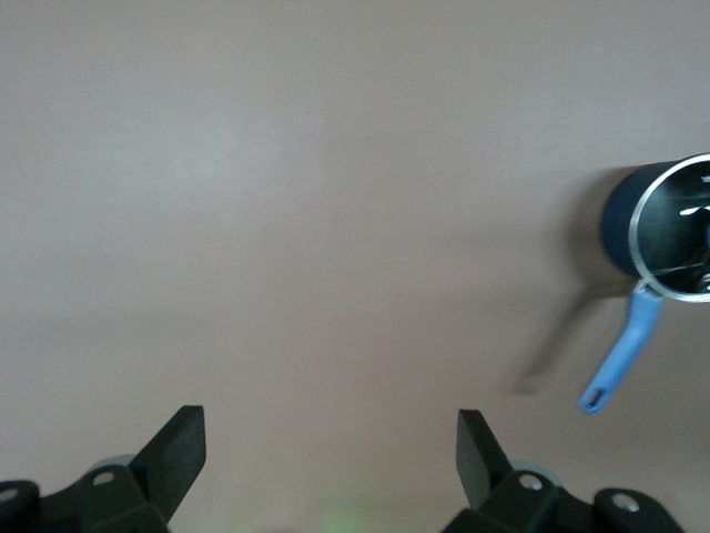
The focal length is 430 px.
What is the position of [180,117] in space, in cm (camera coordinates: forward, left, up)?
(56.8, 23.7, 20.5)

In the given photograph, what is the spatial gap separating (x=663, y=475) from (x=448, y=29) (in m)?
0.717

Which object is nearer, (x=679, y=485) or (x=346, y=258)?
(x=346, y=258)

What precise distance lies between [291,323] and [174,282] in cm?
17.6

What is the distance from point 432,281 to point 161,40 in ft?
1.567

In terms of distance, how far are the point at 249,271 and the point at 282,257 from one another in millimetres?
52

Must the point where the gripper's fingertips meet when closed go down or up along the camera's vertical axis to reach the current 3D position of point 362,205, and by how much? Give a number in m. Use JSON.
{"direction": "up", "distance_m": 0.151}

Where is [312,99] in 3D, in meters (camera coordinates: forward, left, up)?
(0.560, 0.060, 0.224)

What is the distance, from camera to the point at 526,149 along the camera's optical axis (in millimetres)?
565

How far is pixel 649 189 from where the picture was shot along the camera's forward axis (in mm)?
487

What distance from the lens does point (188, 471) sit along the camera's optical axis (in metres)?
0.135

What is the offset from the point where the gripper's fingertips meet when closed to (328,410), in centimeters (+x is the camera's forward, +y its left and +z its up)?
(47.9, 3.4, -14.6)

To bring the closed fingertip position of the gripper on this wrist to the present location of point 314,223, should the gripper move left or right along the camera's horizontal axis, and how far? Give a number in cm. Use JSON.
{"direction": "left", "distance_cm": 5.0}

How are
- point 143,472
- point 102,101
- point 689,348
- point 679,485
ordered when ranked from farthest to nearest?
point 679,485 > point 689,348 > point 102,101 > point 143,472

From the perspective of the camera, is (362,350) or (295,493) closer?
(362,350)

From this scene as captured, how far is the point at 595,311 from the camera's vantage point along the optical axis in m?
0.603

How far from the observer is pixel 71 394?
65.0 cm

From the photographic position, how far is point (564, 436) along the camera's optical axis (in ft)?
2.104

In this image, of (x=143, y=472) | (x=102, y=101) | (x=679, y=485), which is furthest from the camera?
(x=679, y=485)

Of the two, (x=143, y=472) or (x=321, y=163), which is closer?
(x=143, y=472)

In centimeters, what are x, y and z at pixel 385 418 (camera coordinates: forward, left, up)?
(64.3, -4.0, -22.0)

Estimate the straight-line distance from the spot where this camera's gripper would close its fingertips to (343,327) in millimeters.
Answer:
454

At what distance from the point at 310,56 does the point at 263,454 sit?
576 millimetres

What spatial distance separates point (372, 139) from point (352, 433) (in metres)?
0.428

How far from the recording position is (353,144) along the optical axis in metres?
0.570

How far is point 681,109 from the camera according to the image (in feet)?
1.806

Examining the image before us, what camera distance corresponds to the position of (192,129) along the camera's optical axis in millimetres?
571
